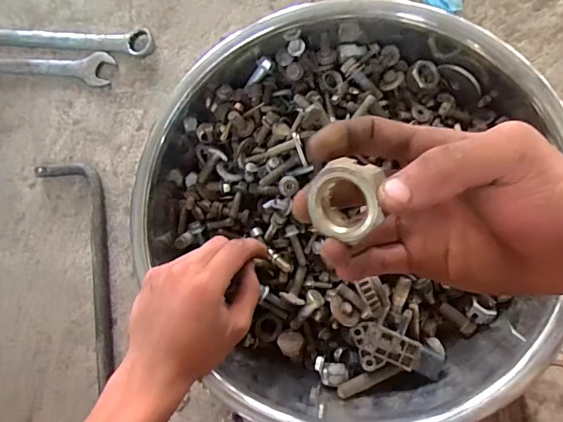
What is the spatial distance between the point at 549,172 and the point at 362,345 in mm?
242

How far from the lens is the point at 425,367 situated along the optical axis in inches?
14.49

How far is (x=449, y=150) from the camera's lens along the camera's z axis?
179 millimetres

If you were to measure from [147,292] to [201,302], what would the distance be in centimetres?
5.0

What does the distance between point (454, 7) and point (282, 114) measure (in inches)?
9.64

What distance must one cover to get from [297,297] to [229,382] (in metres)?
0.095

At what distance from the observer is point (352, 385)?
1.224 ft

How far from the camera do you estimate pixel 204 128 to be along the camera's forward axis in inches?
15.50

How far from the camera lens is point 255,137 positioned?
1.299ft

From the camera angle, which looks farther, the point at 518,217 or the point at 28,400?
the point at 28,400

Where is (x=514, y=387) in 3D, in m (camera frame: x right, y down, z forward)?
(0.165, 0.126, 0.316)

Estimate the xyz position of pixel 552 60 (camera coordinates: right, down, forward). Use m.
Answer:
(0.282, -0.158, 0.466)

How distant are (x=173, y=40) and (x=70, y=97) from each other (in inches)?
5.58

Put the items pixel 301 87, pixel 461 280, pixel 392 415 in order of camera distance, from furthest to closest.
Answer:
pixel 301 87, pixel 392 415, pixel 461 280

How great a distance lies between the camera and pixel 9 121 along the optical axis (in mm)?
485

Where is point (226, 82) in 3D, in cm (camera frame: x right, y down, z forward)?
(-5.2, -11.9, 39.2)

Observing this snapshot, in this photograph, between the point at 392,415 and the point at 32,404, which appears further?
the point at 32,404

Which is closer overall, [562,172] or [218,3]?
[562,172]

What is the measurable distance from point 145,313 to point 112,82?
31.4cm

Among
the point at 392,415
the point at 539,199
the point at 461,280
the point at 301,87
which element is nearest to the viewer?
the point at 539,199

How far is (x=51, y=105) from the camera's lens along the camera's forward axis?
49.2cm

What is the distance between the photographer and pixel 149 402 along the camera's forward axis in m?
0.280

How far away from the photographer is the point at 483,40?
35.0cm
